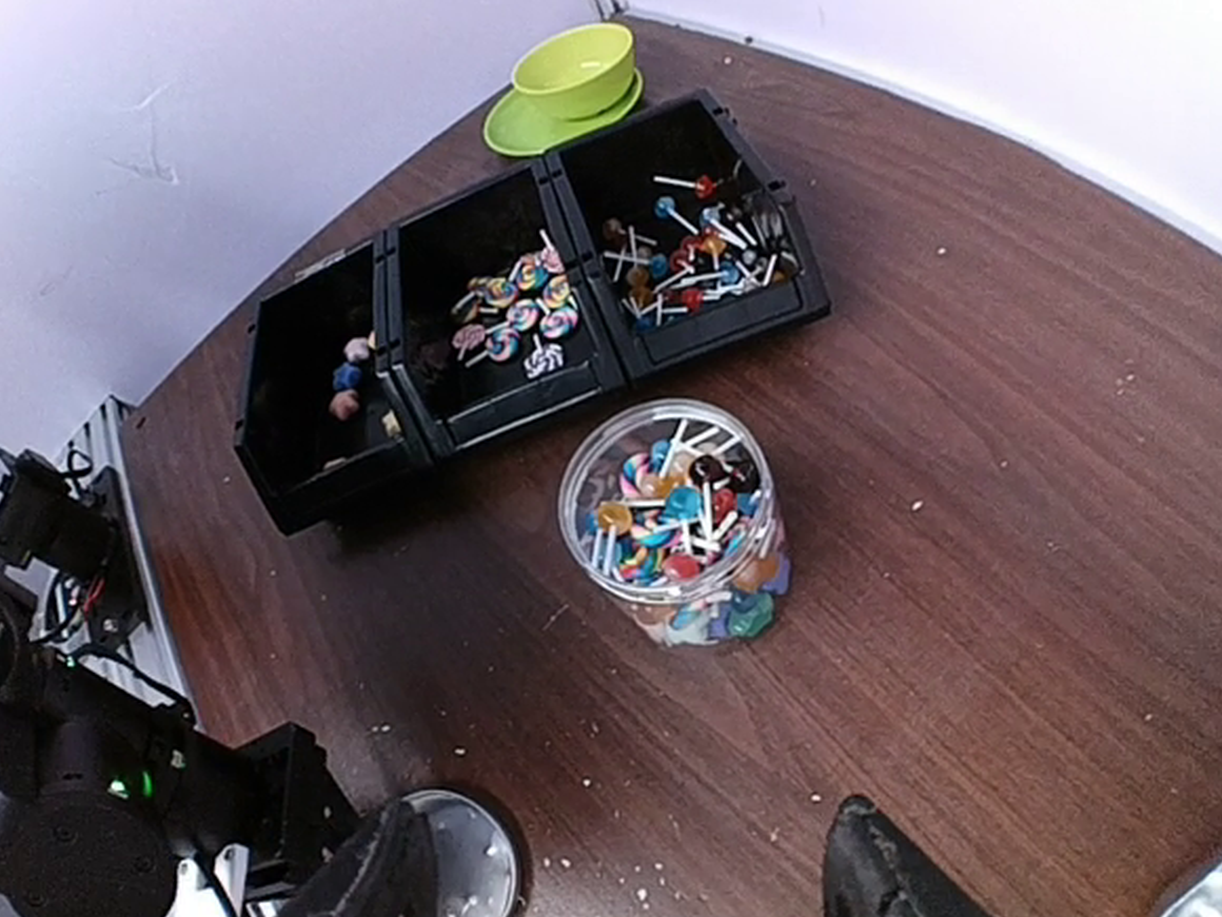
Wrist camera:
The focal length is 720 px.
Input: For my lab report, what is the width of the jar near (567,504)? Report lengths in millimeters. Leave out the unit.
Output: 86
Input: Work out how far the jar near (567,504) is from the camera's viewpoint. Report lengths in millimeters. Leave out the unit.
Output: 293
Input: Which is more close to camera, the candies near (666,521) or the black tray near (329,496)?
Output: candies
